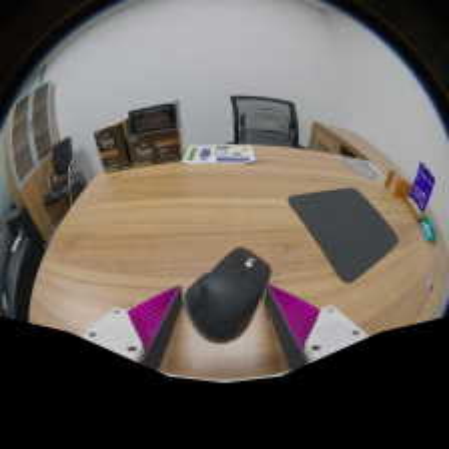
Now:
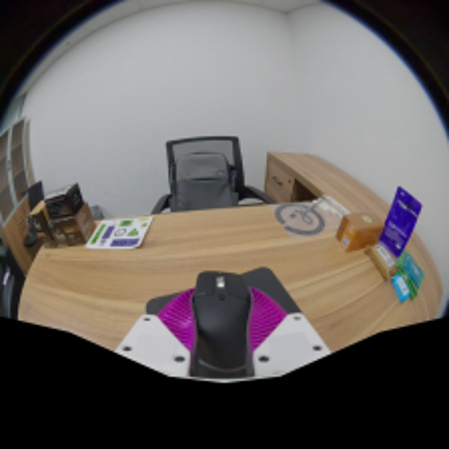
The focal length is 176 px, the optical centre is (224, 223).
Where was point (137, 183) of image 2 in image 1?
hidden
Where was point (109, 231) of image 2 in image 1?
[206, 152]
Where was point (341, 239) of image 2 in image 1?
[389, 186]
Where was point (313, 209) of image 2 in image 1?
[366, 165]
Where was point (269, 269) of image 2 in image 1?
[356, 190]
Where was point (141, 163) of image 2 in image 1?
[187, 118]
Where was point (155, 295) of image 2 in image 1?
[292, 193]
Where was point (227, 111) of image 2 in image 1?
[275, 80]
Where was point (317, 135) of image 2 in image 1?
[353, 114]
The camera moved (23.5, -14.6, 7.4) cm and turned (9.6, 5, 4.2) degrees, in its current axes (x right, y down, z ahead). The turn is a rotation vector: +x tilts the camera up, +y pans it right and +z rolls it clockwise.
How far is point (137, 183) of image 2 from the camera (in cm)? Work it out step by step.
In image 1: hidden, so can't triangulate
Estimated depth ~ 152.2 cm
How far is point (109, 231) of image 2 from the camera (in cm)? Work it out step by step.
In image 1: (206, 152)
Lens distortion: too large to triangulate
Estimated depth ~ 44.4 cm
